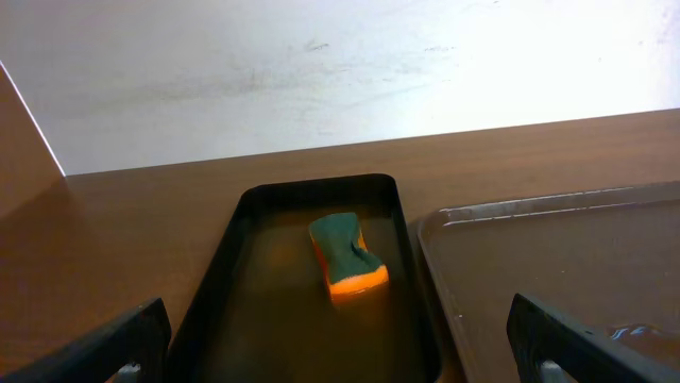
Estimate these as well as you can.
> The brown tray at (579,249) left of the gripper?
No.
> Camera view: the sponge left or right of the gripper?
Right.
> how far forward along the gripper's pointing direction is the brown tray at (579,249) relative to the finger tips
20.5cm.
